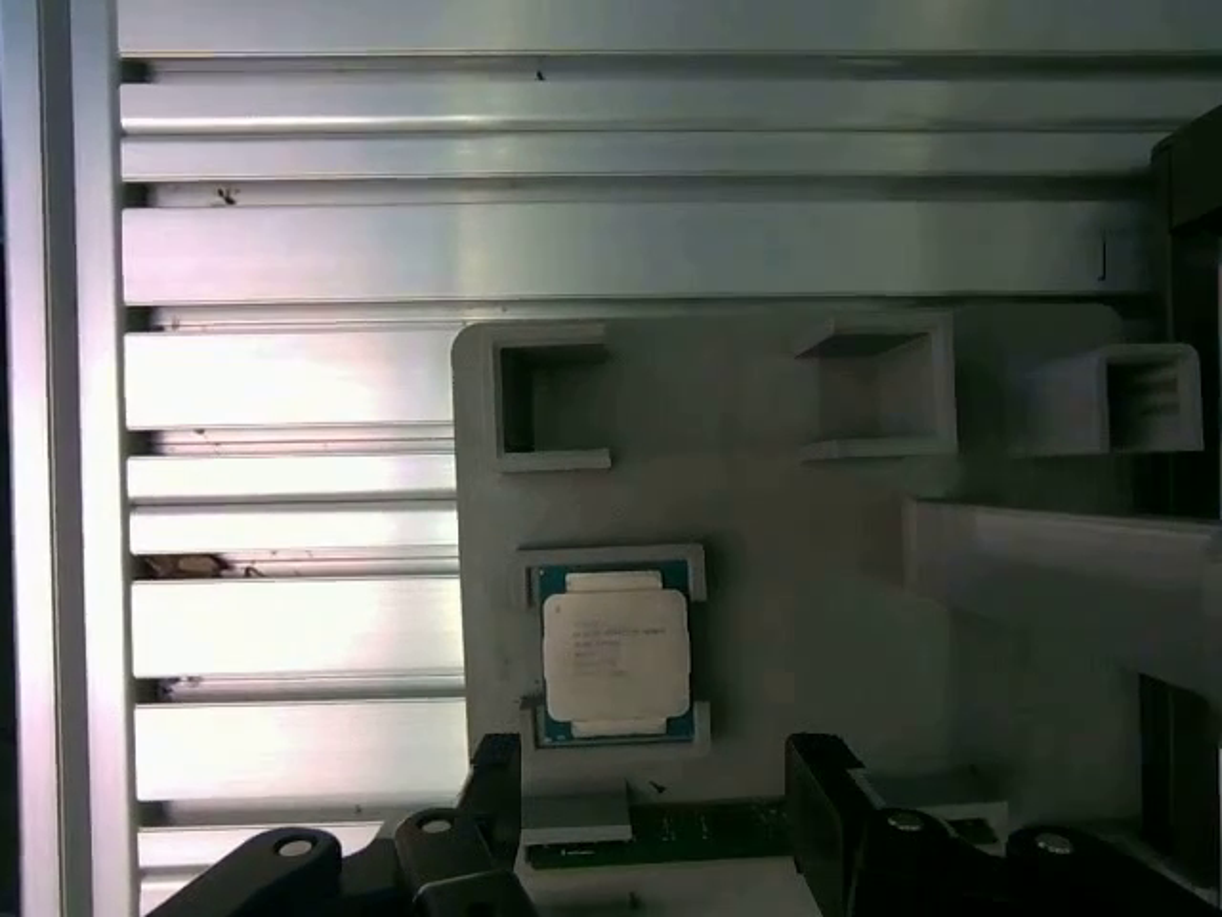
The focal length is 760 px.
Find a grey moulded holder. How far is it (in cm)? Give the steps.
Pixel: (884, 363)
Opposite edges: (872, 314), (880, 457)
Span in pixels = √((880 − 872)² + (457 − 314)²) = 143 px
Physical span ≈ 3.9 cm
Depth = focal length × physical span / span in pixels = 760 × 3.9 / 143 = 20.7 cm
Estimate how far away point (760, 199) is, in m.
0.246
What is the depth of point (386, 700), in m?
0.242
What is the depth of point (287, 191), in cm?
24.3
